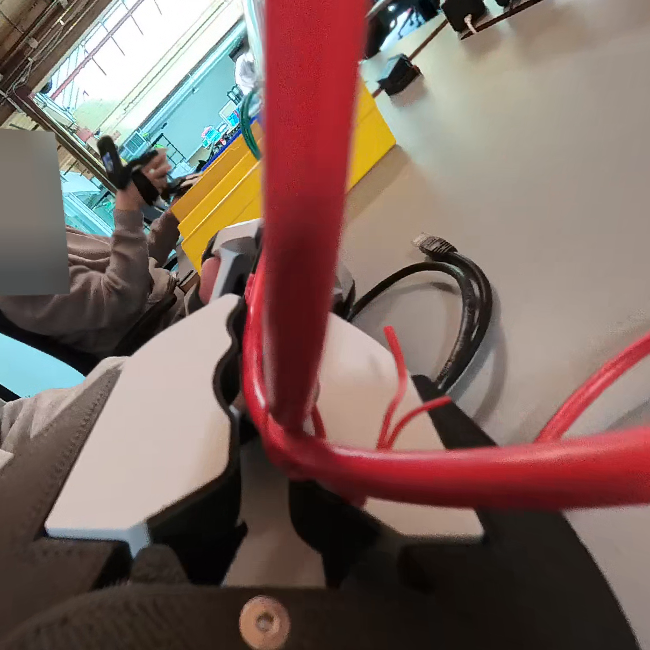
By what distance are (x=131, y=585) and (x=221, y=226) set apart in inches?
18.16

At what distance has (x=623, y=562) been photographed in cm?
13.5

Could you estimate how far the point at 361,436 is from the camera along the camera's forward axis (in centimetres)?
8.2

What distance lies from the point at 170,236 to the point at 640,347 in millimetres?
1073

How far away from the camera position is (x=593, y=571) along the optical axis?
2.61 inches

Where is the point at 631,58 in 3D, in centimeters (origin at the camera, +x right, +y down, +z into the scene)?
(19.8, -17.6, 31.9)

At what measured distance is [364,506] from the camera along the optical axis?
6.9 centimetres

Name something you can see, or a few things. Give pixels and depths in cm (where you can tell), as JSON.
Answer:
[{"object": "coiled black cord", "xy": [472, 312]}, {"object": "table", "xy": [591, 172], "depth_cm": 26.4}]

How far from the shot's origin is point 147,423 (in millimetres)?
78

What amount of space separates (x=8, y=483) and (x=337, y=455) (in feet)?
0.17

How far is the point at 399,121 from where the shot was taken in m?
0.60

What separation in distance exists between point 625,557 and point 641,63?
0.31 metres

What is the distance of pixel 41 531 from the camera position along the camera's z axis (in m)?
0.06

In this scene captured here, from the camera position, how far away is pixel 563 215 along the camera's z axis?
0.26m

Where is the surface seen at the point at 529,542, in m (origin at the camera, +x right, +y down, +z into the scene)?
(0.029, 0.032, 0.069)
